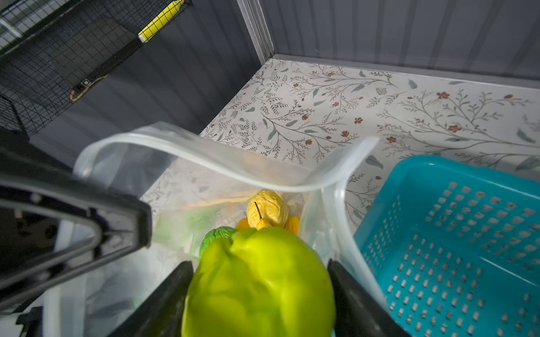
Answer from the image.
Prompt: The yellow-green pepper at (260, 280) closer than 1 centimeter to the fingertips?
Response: no

